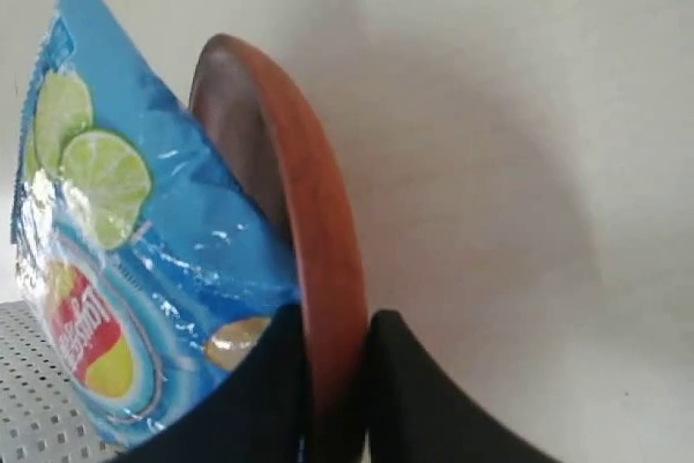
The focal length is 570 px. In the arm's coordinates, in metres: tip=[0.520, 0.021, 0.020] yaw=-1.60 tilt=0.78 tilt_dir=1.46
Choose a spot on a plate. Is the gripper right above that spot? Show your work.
Plate: at (301, 218)
Where the gripper would land: (442, 304)
Offset right in the picture: about 0.003 m
Offset up in the picture: about 0.036 m
Picture right, in the arm's axes = (cos(yaw), sin(yaw)) = (cos(-1.60), sin(-1.60)) = (-0.029, -1.000)
Picture up, in the arm's axes = (-sin(yaw), cos(yaw)) = (1.000, -0.029)
Move = offset right * picture right + offset up * picture up = 0.003 * (-0.029, -1.000) + 0.036 * (1.000, -0.029) = (0.036, -0.004) m
Goal = tip + move = (0.520, 0.021) + (0.036, -0.004) = (0.556, 0.017) m
Length of the move = sqrt(0.036^2 + (-0.004)^2) = 0.036 m
Lined up (within 0.02 m)? 0.036 >= 0.02, so no
